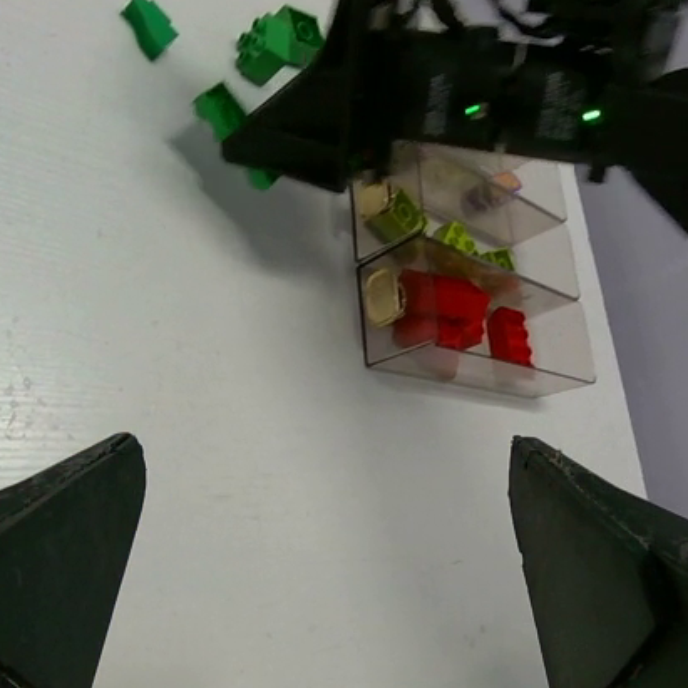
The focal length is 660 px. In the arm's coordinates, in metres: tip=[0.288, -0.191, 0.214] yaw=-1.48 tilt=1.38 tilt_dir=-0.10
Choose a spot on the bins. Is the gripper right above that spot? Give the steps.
Bins: pixel (469, 369)
Spot straight below the gripper: (12, 549)
Error right in the picture ≈ 0.278 m
Error up in the picture ≈ 0.158 m
Picture right, in the arm's axes = (cos(yaw), sin(yaw)) = (cos(-1.48), sin(-1.48)) = (0.091, -0.996)
Picture up, in the arm's axes = (-sin(yaw), cos(yaw)) = (0.996, 0.091)
Move = error right × picture right + error up × picture up = 0.278 × (0.091, -0.996) + 0.158 × (0.996, 0.091) = (0.183, -0.263) m
New position = tip + move = (0.288, -0.191) + (0.183, -0.263) = (0.471, -0.454) m
Distance to move = √(0.183² + (-0.263)²) = 0.320 m
Lined up (within 0.02 m)? 0.320 ≥ 0.02, so no
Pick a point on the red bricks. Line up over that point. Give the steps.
Red bricks: pixel (452, 303)
Spot straight below the gripper: (12, 549)
Error right in the picture ≈ 0.258 m
Error up in the picture ≈ 0.204 m
Picture right, in the arm's axes = (cos(yaw), sin(yaw)) = (cos(-1.48), sin(-1.48)) = (0.091, -0.996)
Picture up, in the arm's axes = (-sin(yaw), cos(yaw)) = (0.996, 0.091)
Move = error right × picture right + error up × picture up = 0.258 × (0.091, -0.996) + 0.204 × (0.996, 0.091) = (0.227, -0.238) m
New position = tip + move = (0.288, -0.191) + (0.227, -0.238) = (0.515, -0.429) m
Distance to move = √(0.227² + (-0.238)²) = 0.329 m
Lined up to begin with (within 0.02 m)? 0.329 ≥ 0.02, so no
